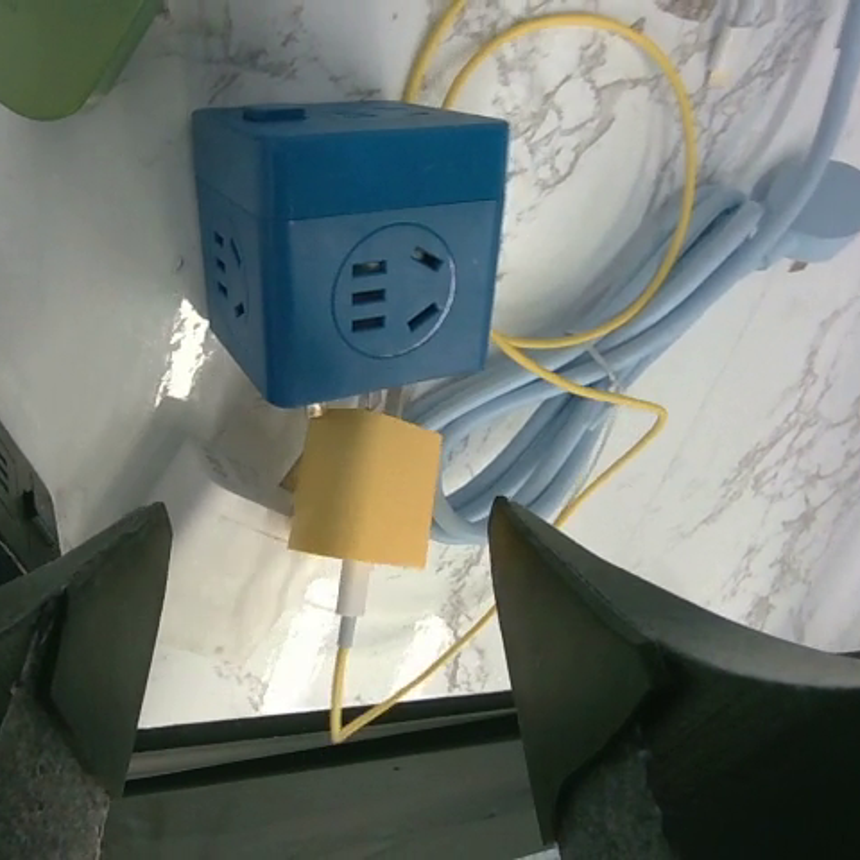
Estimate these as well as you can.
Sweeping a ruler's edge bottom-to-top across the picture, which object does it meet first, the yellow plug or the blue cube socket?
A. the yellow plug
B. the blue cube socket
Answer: A
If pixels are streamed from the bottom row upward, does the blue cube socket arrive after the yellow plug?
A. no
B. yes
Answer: B
